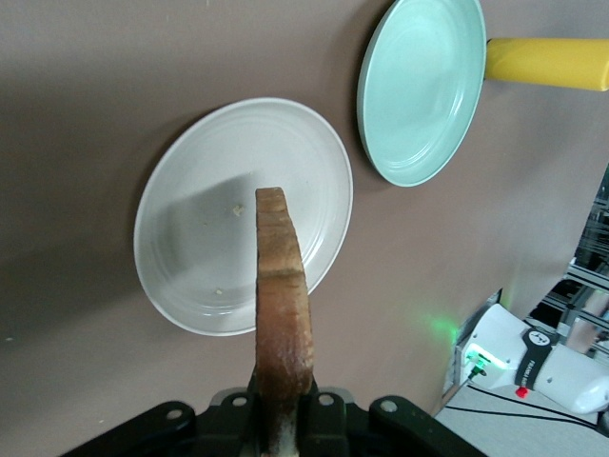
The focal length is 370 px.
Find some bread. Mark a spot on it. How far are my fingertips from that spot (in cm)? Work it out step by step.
Where the fingertips would meet: at (284, 372), depth ≈ 16.4 cm
Bread: at (284, 338), depth ≈ 11.4 cm
Ahead = object depth - fingertip depth = 11.4 - 16.4 = -5.0 cm
Right of the fingertips ≈ 0.3 cm
Down from the fingertips ≈ -3.0 cm
Straight-line distance = sqrt(ahead^2 + right^2 + down^2) = sqrt((-5.0)^2 + 0.3^2 + (-3.0)^2) = 5.8 cm
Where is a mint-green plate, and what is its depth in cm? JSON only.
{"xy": [422, 75], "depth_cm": 39.3}
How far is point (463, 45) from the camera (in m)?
0.41
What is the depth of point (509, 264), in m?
0.86
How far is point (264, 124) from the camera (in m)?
0.28
